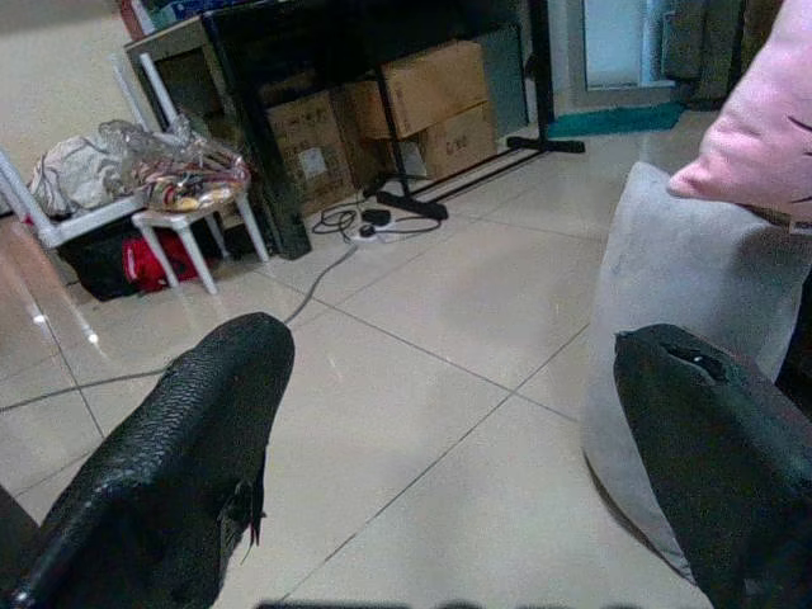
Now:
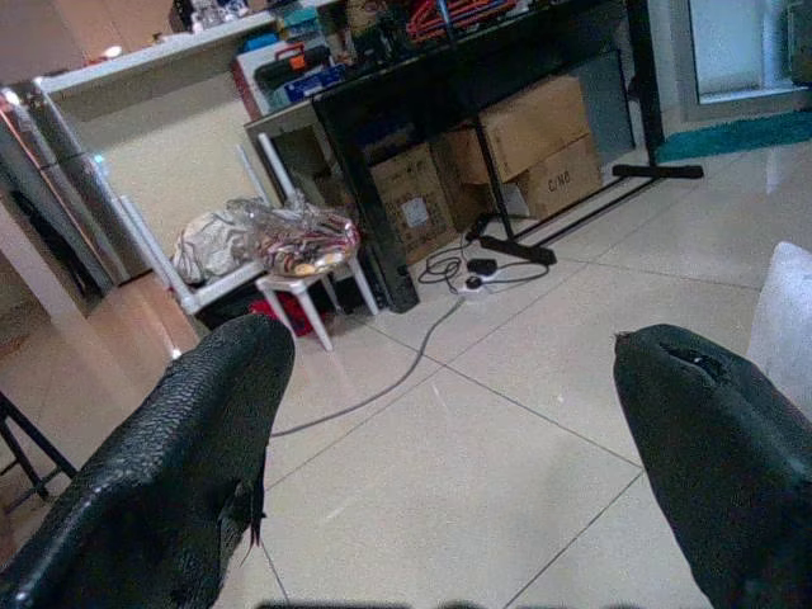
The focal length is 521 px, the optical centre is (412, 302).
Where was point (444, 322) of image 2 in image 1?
[335, 269]
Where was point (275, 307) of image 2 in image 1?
[154, 246]
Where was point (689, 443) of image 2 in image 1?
on the gripper
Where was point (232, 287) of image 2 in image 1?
[104, 222]
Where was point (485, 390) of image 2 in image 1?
[372, 329]
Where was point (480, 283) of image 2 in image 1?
[373, 232]
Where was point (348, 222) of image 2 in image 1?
[238, 158]
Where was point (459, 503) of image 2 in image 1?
[339, 429]
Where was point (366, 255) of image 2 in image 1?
[257, 199]
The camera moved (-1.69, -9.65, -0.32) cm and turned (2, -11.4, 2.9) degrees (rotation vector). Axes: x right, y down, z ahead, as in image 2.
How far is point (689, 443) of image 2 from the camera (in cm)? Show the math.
Same point in image 1: it moves with the camera, so can't triangulate
Depth: about 7.6 cm
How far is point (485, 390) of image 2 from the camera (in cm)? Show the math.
Same point in image 1: (372, 329)
Lens distortion: small
Corrected for the turn = (372, 329) rotated by (-2, 11.4, -2.9) degrees = (478, 347)
Parallax in y = 347 - 390 = -43 px
Pixels from centre = 347 - 302 = 45 px
Depth = (focal length * move down - pixels from centre * move ahead) / parallax = (521 * (-9.65) - 45 * (-0.32)) / (-43) = (-5027.65 - (-14.4)) / (-43) = -5013.25 / (-43) = 116.6 cm
